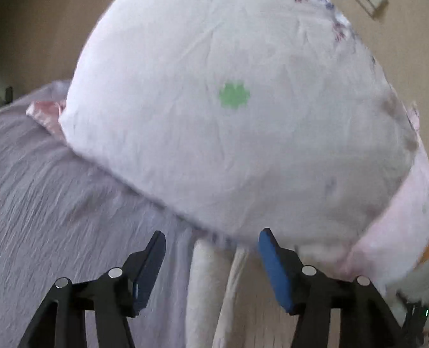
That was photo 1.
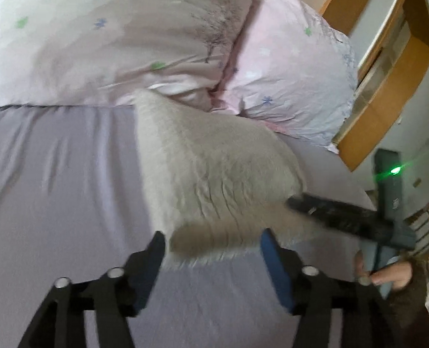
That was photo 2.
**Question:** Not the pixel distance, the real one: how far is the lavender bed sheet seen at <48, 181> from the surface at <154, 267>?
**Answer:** Roughly 15.6 cm.

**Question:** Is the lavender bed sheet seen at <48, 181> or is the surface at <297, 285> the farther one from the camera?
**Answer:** The lavender bed sheet seen at <48, 181>.

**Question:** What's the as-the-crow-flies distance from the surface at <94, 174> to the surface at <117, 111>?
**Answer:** Roughly 12.8 cm.

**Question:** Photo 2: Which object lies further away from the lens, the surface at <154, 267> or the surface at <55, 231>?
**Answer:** The surface at <55, 231>.

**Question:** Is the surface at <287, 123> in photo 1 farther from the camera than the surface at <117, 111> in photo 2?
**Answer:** No.

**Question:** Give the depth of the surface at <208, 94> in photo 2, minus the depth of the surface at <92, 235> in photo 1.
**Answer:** 22.9 cm.

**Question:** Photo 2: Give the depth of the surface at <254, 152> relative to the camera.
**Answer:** Roughly 21.7 cm.

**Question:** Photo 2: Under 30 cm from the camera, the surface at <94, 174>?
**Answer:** Yes.

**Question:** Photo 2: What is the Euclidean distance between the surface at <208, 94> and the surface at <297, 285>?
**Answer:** Roughly 36.6 cm.

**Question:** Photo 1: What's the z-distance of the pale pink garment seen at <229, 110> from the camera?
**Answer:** Roughly 18.0 cm.

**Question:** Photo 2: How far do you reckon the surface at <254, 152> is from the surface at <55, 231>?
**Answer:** Roughly 21.5 cm.

